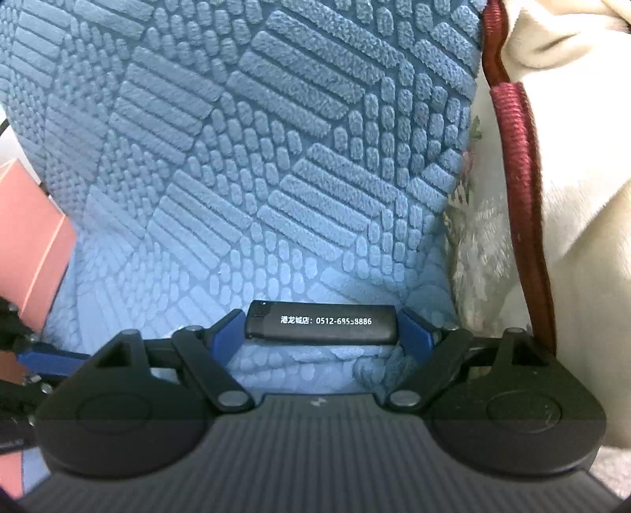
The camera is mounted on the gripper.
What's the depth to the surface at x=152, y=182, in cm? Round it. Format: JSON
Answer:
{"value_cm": 19}
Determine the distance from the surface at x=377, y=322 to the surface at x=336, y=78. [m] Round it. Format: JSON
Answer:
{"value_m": 0.12}
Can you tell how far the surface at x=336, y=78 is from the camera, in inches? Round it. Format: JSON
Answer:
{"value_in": 5}
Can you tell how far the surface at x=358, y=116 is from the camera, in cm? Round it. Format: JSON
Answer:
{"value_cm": 15}
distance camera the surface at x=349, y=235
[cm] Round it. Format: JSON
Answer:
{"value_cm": 19}
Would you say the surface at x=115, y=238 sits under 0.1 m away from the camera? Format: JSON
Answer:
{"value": false}
